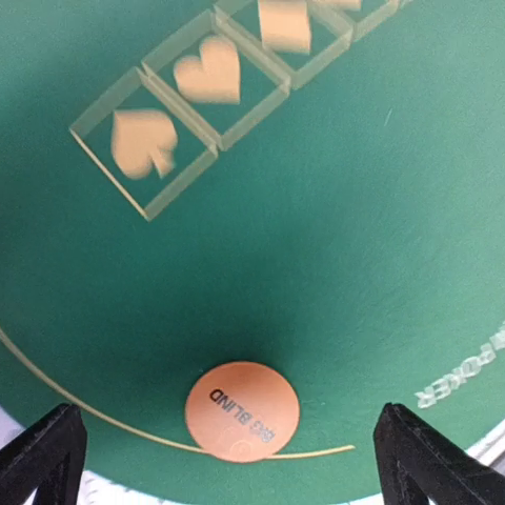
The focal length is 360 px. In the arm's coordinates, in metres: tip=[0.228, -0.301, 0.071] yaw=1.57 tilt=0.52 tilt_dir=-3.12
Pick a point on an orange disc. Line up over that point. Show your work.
Orange disc: at (243, 409)
Spot straight below the gripper: (232, 379)
Gap right in the image ≈ 0.005 m
Gap up in the image ≈ -0.014 m
Image right, in the arm's axes = (cos(yaw), sin(yaw)) = (cos(1.57), sin(1.57)) = (0.001, 1.000)
Image up, in the arm's axes = (-sin(yaw), cos(yaw)) = (-1.000, 0.001)
Move = gap right × image right + gap up × image up = 0.005 × (0.001, 1.000) + (-0.014) × (-1.000, 0.001) = (0.014, 0.005) m
Goal = tip + move = (0.228, -0.301) + (0.014, 0.005) = (0.242, -0.296) m
Distance to move = √(0.014² + 0.005²) = 0.015 m
Lined up before moving (within 0.02 m)? 0.015 < 0.02, so yes
